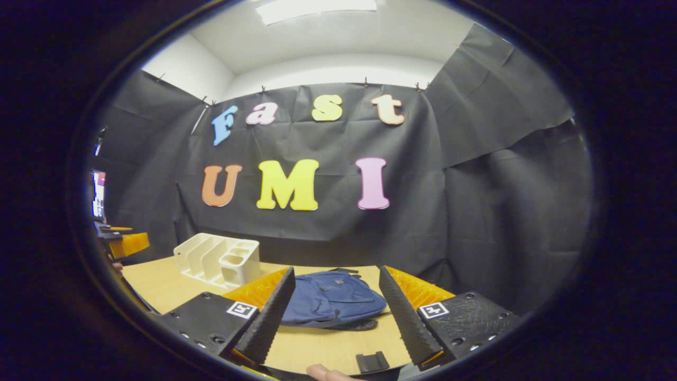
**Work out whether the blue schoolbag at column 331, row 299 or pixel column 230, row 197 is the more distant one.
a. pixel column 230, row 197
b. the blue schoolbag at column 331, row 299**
a.

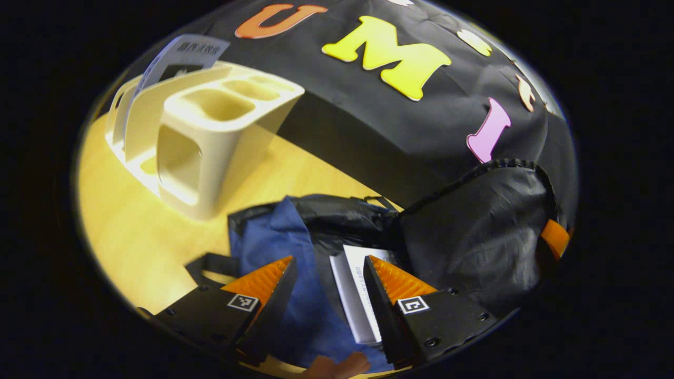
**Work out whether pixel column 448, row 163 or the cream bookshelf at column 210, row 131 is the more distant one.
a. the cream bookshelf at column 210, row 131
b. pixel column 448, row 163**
b.

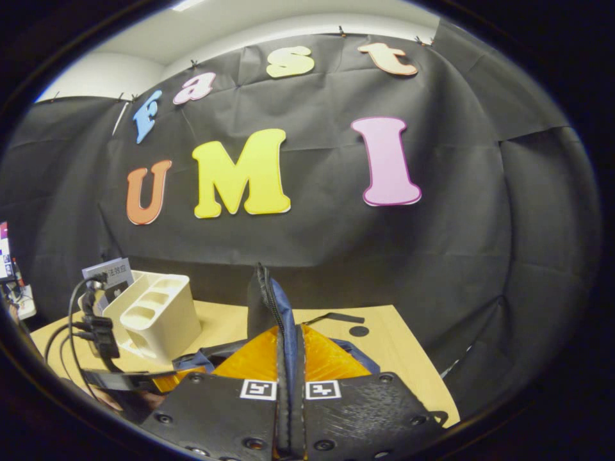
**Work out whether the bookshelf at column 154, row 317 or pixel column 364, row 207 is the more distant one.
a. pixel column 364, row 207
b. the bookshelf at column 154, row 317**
a.

